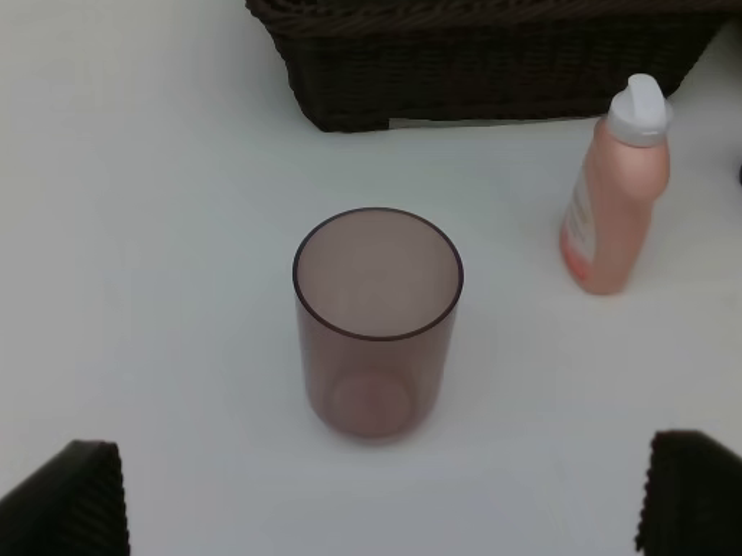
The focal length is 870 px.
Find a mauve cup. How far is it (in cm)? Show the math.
Pixel: (379, 319)
Edges: (378, 208), (378, 442)
Size in pixels = 442 - 208 = 234 px
Real size ~ 10.9 cm
Distance = focal length * real size / size in pixels = 870 * 10.9 / 234 = 40.5 cm
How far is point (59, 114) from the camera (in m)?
0.555
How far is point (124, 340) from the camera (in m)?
0.446
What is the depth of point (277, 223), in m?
0.500
